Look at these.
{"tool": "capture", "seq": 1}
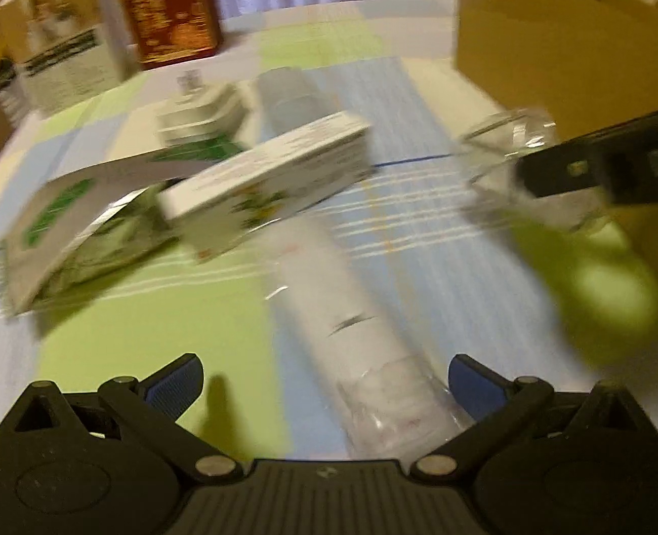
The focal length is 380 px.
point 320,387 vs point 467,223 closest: Point 320,387
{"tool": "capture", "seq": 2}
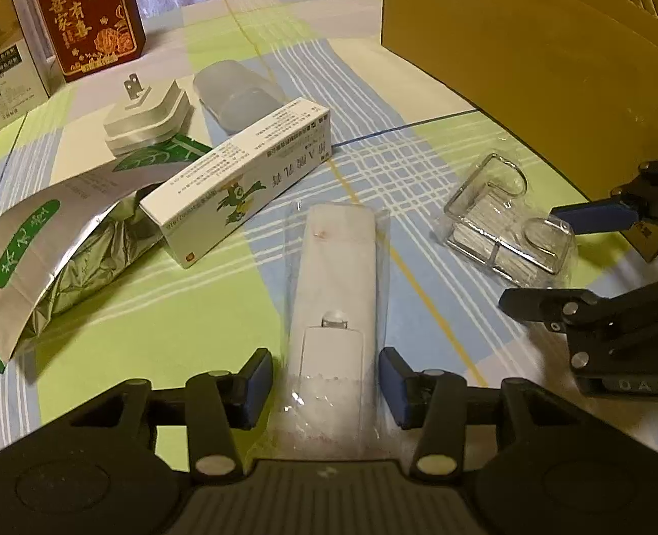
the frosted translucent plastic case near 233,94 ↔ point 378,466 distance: 0.310 meters
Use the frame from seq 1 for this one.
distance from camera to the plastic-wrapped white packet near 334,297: 0.171 meters
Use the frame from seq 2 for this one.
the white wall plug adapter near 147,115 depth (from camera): 0.237 meters
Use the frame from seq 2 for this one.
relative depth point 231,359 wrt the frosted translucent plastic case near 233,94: -0.123 meters
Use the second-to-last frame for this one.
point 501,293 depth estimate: 0.182 meters
